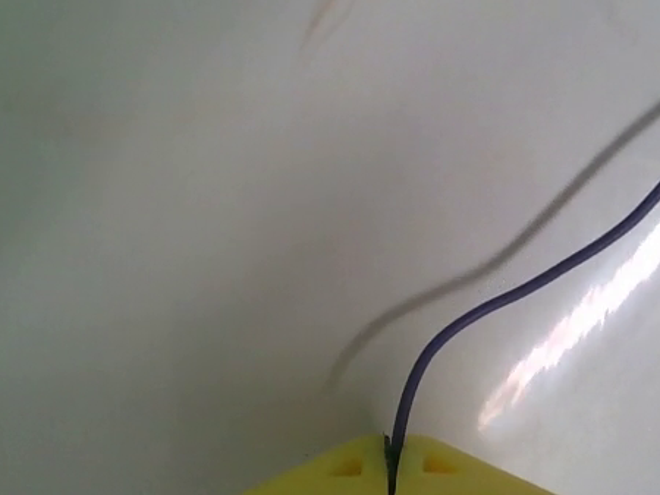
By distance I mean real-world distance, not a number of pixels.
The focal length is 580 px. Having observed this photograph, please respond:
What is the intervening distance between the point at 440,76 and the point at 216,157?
38 mm

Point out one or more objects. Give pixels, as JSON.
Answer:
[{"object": "dark strand", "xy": [534, 283]}]

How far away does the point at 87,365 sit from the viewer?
0.097 metres

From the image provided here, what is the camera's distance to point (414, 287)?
96mm

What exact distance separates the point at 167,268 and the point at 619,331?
7.8 centimetres

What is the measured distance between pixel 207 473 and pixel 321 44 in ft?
0.241

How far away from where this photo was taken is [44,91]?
9.2cm

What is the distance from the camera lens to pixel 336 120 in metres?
0.092

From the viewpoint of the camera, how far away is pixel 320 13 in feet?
0.295

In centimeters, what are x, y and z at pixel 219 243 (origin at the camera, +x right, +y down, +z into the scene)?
(-1.8, -0.1, 9.5)

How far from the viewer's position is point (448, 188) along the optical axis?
94mm

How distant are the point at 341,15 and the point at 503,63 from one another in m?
0.027

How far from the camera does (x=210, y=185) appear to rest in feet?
0.306

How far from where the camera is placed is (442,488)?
0.072 metres

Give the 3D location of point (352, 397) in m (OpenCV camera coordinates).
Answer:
(0.004, 0.026, 0.098)
